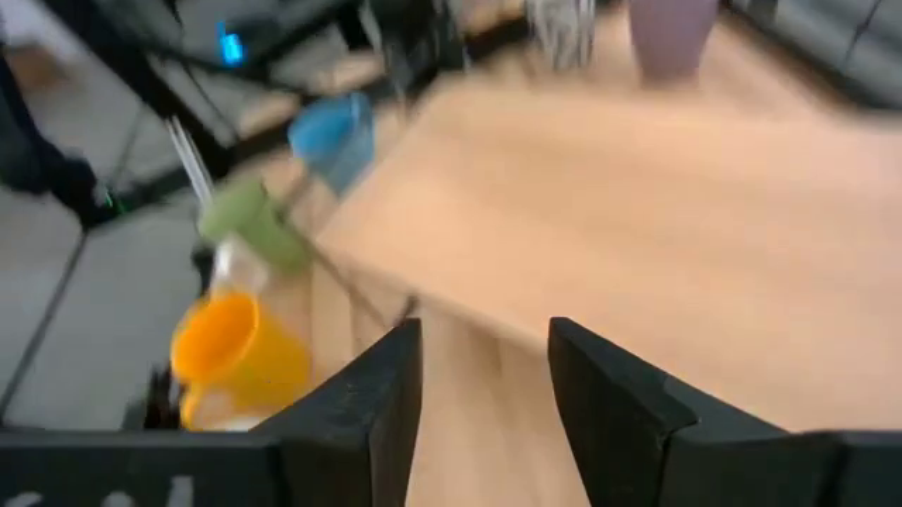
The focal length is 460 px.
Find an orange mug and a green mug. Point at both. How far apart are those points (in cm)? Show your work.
Orange mug: at (240, 359), depth: about 37.5 cm
Green mug: at (240, 213), depth: about 51.4 cm
Difference in the image plane: about 14.8 cm
Depth difference = 51.4 - 37.5 = 13.9 cm
Total distance = sqrt(difference in the image plane^2 + depth difference^2) = sqrt(14.8^2 + 13.9^2) = 20.3 cm
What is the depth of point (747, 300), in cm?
21.6
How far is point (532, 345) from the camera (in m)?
0.243
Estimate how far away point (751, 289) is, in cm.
21.8
